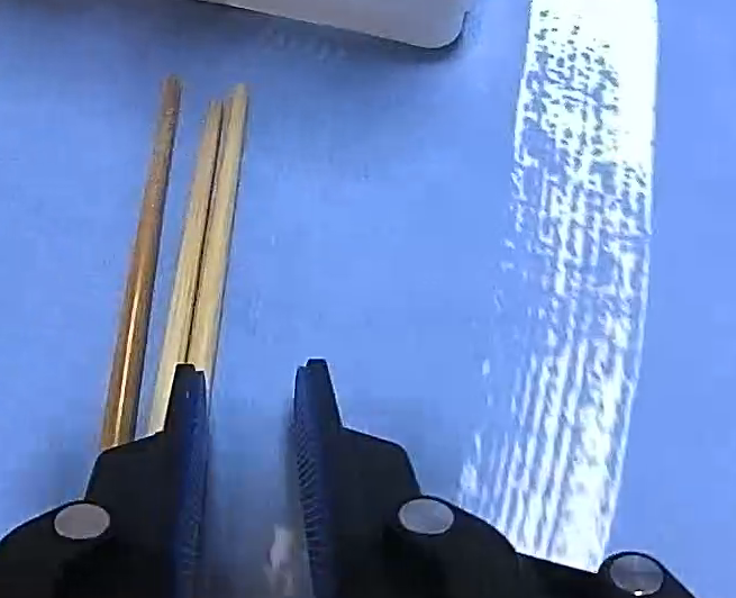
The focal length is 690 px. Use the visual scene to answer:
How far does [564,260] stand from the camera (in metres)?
0.17

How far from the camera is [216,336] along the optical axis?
0.525ft

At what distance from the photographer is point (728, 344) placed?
162 mm

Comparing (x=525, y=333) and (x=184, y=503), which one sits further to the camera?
(x=525, y=333)

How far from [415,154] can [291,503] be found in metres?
0.09

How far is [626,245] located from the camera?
0.553 ft

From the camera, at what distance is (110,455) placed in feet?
0.31

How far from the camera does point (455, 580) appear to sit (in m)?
0.07

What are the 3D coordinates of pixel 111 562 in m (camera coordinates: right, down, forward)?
(-0.030, 0.033, 0.077)

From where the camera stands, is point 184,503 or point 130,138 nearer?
point 184,503

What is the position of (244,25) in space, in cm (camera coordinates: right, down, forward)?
(-3.4, -7.8, 18.5)

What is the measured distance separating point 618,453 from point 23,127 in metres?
0.18

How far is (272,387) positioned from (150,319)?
0.03 m

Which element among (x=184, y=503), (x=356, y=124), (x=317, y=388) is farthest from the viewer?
(x=356, y=124)

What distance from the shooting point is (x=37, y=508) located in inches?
5.81

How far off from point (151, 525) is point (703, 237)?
15.2 centimetres

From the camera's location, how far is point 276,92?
0.586 feet

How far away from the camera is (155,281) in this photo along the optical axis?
164mm

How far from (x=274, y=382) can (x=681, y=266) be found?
10.7cm

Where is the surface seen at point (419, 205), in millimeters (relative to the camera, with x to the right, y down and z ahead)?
(13, -23, 171)

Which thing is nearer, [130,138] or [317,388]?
[317,388]

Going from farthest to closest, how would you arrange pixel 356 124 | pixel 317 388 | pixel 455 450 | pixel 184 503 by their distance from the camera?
pixel 356 124, pixel 455 450, pixel 317 388, pixel 184 503

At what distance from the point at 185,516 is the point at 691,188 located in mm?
152
